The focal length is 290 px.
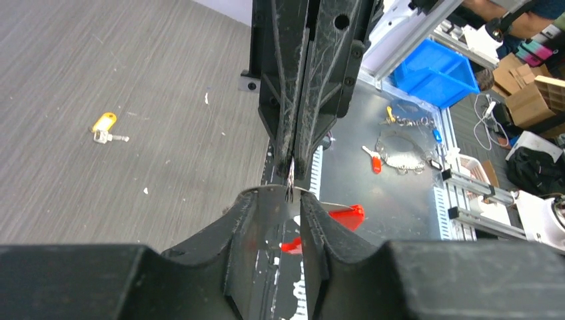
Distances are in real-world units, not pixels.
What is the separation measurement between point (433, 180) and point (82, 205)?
789 mm

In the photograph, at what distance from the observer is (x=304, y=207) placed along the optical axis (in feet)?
0.39

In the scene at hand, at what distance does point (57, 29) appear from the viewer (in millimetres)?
546

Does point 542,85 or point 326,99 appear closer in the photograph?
point 326,99

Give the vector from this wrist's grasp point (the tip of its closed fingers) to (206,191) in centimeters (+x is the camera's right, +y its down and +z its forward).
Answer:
(-13.4, 3.5, 37.0)

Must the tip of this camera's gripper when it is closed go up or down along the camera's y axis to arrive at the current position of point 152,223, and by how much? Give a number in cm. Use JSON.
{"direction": "down", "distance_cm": 8.1}

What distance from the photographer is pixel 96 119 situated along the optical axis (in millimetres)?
499

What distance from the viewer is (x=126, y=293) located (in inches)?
1.26

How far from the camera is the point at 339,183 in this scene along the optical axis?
2.113 feet

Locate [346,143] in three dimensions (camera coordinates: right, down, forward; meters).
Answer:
(0.157, -0.045, 0.707)

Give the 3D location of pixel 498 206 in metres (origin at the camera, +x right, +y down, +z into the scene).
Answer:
(0.626, 0.129, 0.826)

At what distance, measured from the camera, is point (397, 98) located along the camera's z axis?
87.9 cm

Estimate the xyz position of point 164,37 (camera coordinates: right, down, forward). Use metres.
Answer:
(-0.262, -0.276, 0.636)

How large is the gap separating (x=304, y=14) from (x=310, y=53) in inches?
0.80

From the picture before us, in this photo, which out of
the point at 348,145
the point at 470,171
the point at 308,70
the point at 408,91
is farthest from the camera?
the point at 470,171

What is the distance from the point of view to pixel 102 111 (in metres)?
0.51

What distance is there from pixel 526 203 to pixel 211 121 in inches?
35.81

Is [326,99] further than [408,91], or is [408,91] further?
[408,91]

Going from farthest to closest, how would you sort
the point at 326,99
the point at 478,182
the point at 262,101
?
1. the point at 478,182
2. the point at 262,101
3. the point at 326,99

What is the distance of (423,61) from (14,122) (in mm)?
1040

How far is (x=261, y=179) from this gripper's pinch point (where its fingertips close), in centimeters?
42.6

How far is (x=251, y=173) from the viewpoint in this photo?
570mm

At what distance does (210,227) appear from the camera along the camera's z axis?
97mm

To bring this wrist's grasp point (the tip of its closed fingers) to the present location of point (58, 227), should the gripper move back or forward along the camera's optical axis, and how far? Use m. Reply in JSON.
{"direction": "forward", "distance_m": 0.260}

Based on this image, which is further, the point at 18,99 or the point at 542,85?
the point at 542,85

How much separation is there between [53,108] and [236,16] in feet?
1.58
